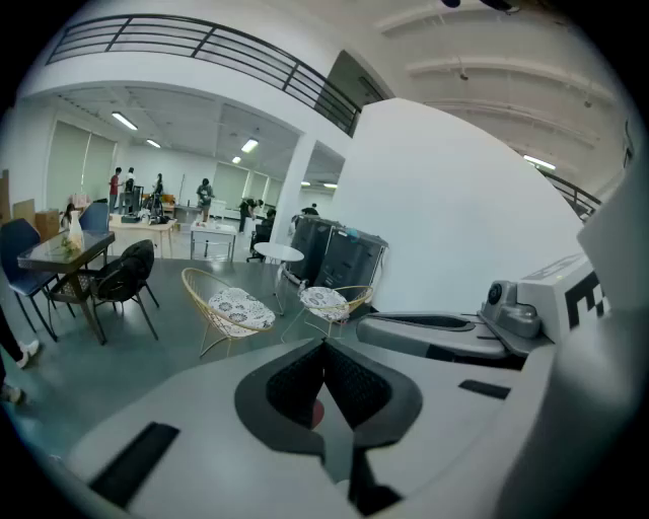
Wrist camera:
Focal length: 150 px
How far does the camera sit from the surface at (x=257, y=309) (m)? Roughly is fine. 0.9
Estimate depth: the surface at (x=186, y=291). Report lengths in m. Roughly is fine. 1.3
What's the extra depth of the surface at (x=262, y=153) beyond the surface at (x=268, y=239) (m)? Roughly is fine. 1.3
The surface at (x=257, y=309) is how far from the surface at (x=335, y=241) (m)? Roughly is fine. 1.2
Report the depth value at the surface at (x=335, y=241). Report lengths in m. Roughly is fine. 1.8
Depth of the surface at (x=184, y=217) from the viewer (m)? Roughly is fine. 3.4
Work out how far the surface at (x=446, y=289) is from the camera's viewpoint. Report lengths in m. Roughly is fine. 1.5
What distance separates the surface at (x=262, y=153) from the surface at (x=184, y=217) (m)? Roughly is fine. 3.2
